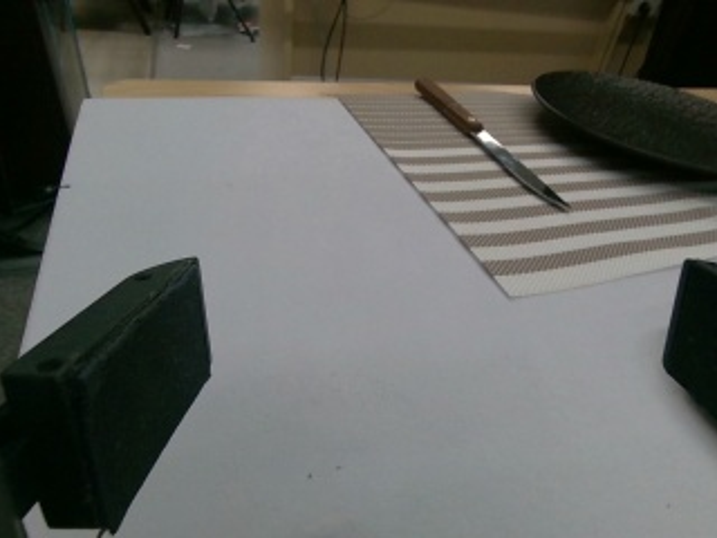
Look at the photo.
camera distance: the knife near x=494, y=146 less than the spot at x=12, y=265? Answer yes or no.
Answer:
yes
